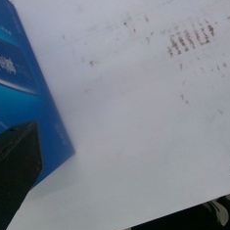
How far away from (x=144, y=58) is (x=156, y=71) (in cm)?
2.7

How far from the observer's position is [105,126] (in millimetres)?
322

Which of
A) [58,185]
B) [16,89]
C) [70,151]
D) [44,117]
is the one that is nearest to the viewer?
[16,89]

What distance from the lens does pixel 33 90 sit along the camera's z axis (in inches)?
10.42

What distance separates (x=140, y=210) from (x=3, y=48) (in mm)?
288

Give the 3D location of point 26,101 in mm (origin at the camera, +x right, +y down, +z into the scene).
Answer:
(-97, -15, 232)

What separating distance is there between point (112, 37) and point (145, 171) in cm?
20.7

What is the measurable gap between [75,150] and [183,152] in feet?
0.54

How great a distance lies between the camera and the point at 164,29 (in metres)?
0.31

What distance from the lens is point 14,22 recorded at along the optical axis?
29.2cm

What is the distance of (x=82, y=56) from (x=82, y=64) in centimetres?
1.2

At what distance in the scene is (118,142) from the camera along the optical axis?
0.32m

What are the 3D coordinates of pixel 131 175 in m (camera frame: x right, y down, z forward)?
(0.025, 0.093, 0.324)

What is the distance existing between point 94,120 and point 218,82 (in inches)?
7.56

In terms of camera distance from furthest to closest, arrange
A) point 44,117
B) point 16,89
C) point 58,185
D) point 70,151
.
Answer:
1. point 58,185
2. point 70,151
3. point 44,117
4. point 16,89

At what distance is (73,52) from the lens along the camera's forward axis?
1.049 feet

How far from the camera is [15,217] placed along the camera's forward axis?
336mm

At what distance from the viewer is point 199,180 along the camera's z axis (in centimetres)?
31.9

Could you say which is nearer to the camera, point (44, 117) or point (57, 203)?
point (44, 117)

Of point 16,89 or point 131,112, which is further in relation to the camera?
point 131,112

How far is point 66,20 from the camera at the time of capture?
318 mm

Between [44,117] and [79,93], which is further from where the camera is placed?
[79,93]

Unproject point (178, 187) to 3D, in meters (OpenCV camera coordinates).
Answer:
(0.097, 0.110, 0.321)
